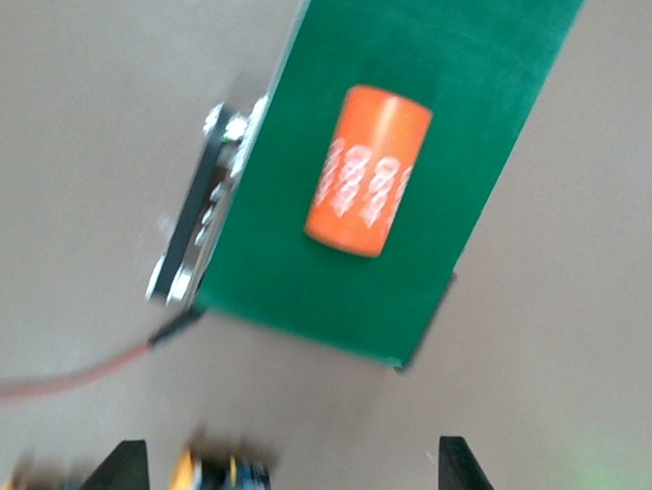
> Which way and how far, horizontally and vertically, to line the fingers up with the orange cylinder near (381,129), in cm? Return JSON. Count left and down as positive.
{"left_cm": -3.8, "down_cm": -12.3}
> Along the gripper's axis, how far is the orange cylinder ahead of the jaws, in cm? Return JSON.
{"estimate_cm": 10.2}
